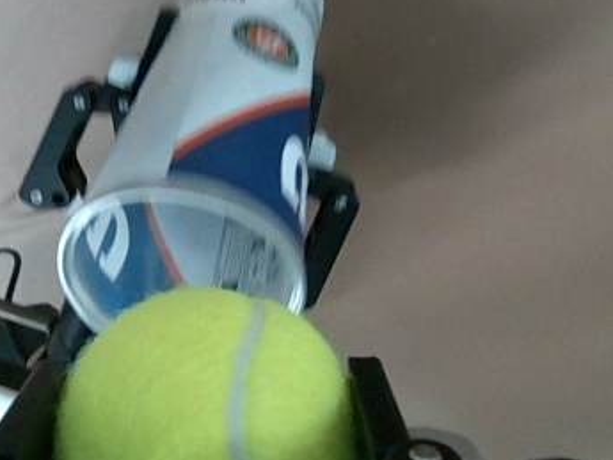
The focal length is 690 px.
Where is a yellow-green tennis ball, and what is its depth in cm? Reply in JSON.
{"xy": [205, 423], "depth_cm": 11.6}
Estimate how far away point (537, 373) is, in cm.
57.4
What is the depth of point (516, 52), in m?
0.376
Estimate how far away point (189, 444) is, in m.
0.115
